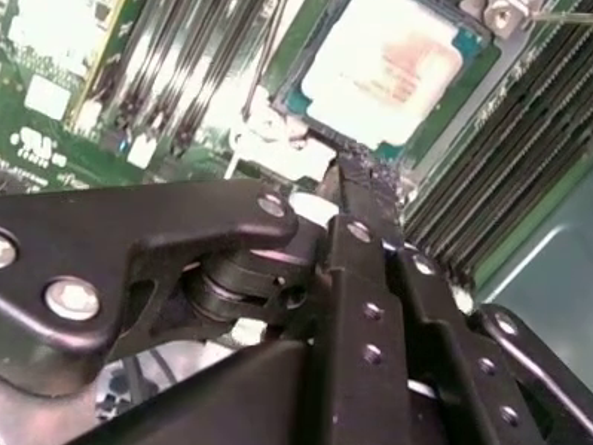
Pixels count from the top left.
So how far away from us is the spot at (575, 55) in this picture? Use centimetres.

19.7 centimetres

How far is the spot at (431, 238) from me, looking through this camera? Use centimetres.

23.3 centimetres

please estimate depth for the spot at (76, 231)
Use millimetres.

81 millimetres

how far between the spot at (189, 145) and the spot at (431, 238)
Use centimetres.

10.0 centimetres

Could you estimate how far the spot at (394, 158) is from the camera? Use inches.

8.5 inches

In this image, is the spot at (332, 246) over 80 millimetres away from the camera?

yes

